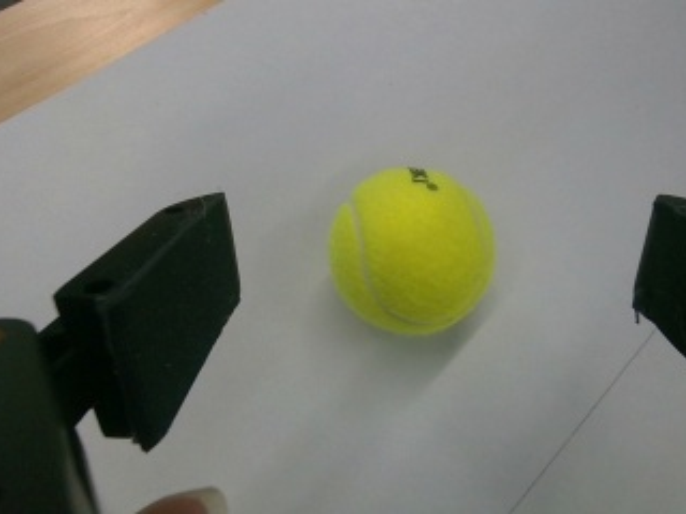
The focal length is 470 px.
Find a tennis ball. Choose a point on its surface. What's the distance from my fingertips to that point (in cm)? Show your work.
Where the fingertips would meet: pixel (427, 237), depth ≈ 10.8 cm
Tennis ball: pixel (412, 247), depth ≈ 15.8 cm
Ahead = object depth − fingertip depth = 15.8 − 10.8 = 5.0 cm
Right of the fingertips ≈ -0.3 cm
Down from the fingertips ≈ 0.1 cm
Straight-line distance = √(ahead² + right² + down²) = √(5.0² + (-0.3)² + 0.1²) = 5.0 cm
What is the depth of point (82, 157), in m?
0.229
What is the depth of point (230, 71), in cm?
25.6
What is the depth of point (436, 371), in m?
0.204
